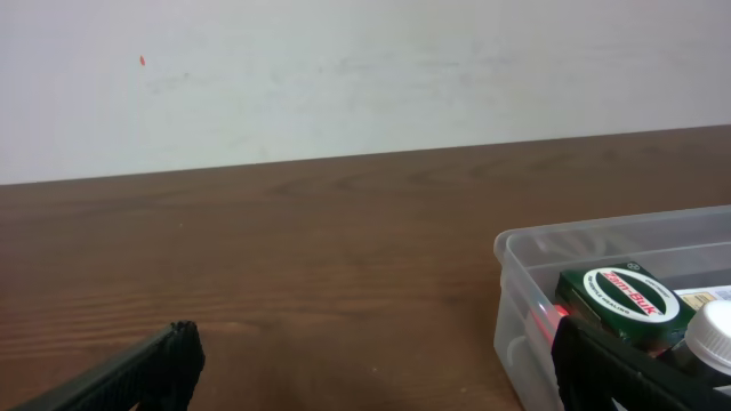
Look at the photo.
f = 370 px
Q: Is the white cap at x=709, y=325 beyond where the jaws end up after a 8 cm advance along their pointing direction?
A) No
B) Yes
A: A
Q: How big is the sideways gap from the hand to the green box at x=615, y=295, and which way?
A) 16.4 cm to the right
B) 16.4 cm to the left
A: A
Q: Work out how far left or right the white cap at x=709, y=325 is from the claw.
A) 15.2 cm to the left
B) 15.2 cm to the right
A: B
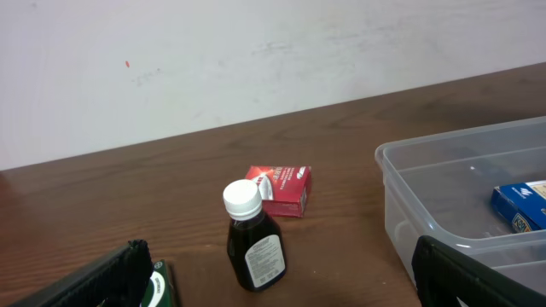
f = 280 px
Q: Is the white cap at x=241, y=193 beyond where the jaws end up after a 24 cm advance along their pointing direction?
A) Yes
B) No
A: B
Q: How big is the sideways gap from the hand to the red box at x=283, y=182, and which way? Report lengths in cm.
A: 1.1 cm to the right
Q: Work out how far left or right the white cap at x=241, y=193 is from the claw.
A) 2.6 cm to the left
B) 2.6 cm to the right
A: A
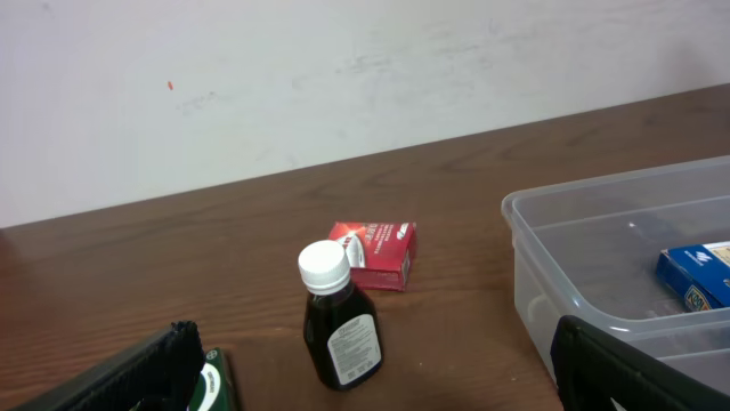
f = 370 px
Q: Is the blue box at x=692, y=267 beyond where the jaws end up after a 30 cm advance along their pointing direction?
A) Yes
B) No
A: B
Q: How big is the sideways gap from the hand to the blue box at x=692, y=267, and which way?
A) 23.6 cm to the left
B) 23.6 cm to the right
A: B
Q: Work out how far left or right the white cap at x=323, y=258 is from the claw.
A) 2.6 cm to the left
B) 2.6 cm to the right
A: A
